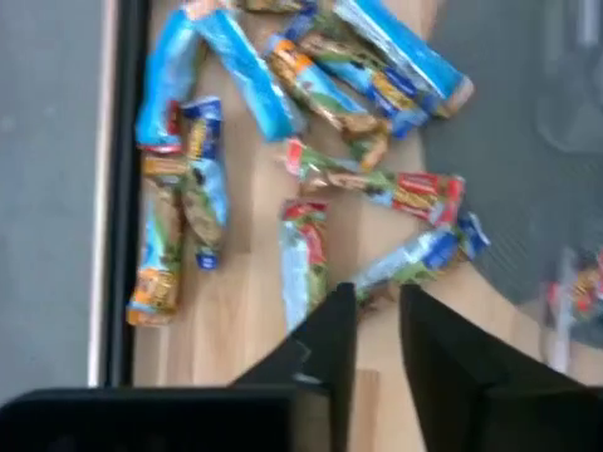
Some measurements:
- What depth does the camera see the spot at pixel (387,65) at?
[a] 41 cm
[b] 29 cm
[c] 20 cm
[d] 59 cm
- [b]
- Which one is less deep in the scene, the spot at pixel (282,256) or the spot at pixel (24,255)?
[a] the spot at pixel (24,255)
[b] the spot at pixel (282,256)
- [b]
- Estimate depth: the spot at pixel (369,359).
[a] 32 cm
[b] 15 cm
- [a]
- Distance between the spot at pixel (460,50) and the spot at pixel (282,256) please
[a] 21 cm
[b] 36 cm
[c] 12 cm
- [a]
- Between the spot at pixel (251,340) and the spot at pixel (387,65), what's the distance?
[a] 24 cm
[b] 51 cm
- [a]
